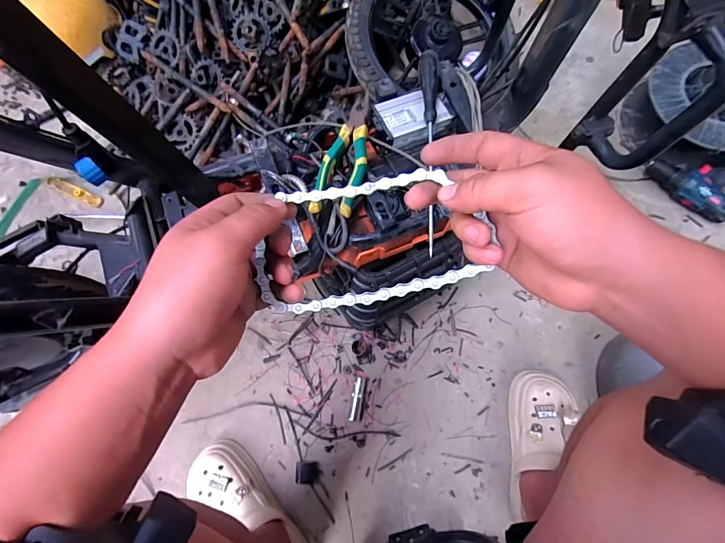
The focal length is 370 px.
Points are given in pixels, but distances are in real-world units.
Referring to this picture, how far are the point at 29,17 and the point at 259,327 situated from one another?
61.0 cm

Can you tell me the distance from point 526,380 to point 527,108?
0.476 meters

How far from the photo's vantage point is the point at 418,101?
555mm

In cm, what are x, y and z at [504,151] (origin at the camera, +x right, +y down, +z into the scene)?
(9.2, -7.8, 24.2)

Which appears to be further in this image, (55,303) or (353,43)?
(353,43)

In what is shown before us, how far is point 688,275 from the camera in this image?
0.185 meters

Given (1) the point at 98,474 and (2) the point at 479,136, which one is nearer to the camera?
(1) the point at 98,474

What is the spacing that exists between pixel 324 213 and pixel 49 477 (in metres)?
0.401

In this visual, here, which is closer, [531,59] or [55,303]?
[55,303]

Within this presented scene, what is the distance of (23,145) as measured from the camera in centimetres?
41.9

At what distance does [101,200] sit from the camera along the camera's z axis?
88.6 cm

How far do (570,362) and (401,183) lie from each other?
0.666 metres

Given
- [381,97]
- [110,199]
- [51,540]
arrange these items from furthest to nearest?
1. [110,199]
2. [381,97]
3. [51,540]

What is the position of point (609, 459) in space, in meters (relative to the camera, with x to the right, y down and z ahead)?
(0.194, 0.148, 0.294)

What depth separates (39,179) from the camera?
3.016 ft

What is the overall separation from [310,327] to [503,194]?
625 millimetres

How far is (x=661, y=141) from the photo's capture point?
14.31 inches

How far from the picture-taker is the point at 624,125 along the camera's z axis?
911mm

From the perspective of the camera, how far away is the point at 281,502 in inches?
27.07

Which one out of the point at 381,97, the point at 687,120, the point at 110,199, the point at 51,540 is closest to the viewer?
the point at 51,540

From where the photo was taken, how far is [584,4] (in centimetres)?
37.3

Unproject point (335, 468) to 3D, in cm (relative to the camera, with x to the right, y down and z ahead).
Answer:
(-5.1, 37.1, 70.3)

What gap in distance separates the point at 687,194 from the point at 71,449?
3.611ft
